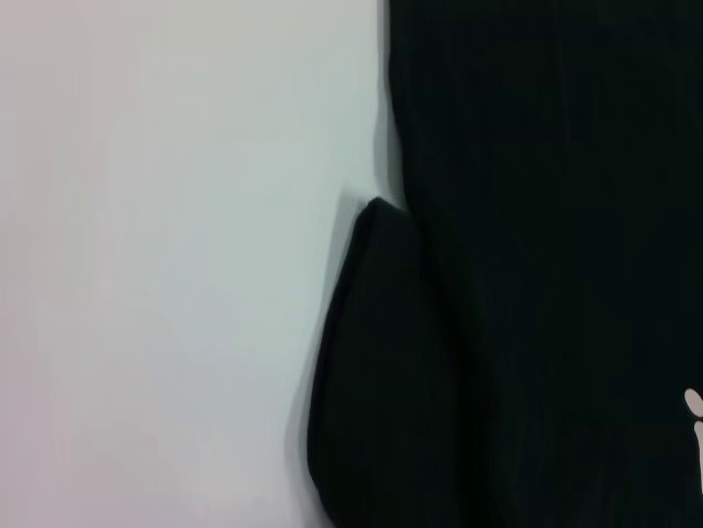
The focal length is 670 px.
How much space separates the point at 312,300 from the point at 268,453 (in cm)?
5.3

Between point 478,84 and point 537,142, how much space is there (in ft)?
0.138

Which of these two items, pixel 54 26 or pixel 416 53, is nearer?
pixel 54 26

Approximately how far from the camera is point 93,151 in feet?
0.654

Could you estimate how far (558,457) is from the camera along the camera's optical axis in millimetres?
265

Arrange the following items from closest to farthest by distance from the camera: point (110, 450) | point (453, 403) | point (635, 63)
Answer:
point (110, 450), point (453, 403), point (635, 63)

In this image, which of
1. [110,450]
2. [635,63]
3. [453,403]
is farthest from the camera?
[635,63]

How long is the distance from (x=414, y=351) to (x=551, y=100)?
176 mm

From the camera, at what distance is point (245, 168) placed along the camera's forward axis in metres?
0.228

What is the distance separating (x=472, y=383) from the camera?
24.8cm

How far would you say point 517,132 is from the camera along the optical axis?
32.1cm

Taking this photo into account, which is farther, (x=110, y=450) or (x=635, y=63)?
(x=635, y=63)

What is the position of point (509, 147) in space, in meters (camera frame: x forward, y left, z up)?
(0.313, -0.077, 0.056)

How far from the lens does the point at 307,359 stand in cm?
21.8

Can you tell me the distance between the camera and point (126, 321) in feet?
0.619

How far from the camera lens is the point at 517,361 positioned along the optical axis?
0.265 m

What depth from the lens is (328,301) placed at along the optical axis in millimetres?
230

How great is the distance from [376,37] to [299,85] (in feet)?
0.178

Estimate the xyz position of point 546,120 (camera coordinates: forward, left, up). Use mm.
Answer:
(338, -102, 74)

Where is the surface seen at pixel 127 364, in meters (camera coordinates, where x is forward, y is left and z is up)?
(0.185, 0.059, -0.027)

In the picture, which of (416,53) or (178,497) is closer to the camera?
(178,497)

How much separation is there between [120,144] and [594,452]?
0.712ft

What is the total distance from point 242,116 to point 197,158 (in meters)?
0.027
